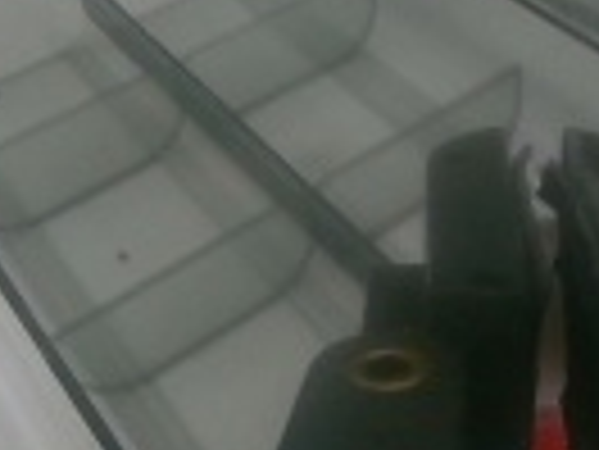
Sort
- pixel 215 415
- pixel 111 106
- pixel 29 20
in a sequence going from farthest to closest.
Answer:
1. pixel 29 20
2. pixel 111 106
3. pixel 215 415

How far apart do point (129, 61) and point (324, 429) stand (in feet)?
0.748

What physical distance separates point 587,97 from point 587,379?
5.40 inches

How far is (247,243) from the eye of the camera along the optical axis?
229 mm

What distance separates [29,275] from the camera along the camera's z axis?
23.6 cm

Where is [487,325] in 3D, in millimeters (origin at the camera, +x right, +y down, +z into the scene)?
(15, 8, 78)

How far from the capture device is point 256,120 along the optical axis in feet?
0.857

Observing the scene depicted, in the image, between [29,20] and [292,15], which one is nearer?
[292,15]

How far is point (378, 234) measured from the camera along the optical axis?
0.738ft

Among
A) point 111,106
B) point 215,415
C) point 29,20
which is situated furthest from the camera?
point 29,20

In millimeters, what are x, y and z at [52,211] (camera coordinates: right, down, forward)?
(-58, -4, 249)

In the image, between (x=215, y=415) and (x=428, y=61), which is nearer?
(x=215, y=415)

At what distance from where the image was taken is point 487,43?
0.756 feet

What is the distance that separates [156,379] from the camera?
21.0cm

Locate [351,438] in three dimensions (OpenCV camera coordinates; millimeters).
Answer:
(4, 14, 68)

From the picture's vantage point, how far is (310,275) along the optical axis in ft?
0.718

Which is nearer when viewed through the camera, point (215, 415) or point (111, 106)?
point (215, 415)

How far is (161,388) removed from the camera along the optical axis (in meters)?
0.208

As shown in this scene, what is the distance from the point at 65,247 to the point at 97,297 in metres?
0.019

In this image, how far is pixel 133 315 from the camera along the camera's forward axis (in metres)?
0.221

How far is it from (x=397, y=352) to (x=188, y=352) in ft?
0.464

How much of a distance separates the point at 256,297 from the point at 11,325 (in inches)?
2.14

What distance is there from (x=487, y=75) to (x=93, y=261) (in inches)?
4.06
